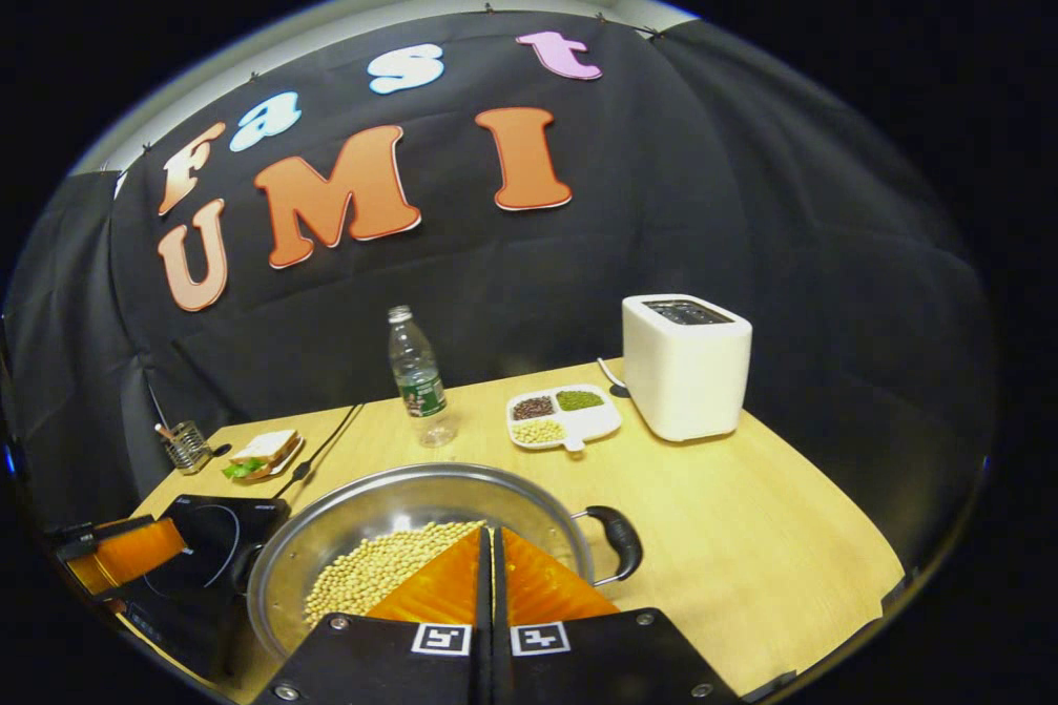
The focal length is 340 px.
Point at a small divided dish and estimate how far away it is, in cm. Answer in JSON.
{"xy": [586, 423], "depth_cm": 42.1}
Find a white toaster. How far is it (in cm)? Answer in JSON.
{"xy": [684, 337], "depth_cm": 29.3}
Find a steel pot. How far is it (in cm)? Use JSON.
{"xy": [437, 492], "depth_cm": 29.7}
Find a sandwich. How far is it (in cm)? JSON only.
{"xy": [260, 458], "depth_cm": 44.3}
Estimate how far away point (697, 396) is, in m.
0.317
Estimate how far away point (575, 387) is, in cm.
51.8
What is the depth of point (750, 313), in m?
0.655
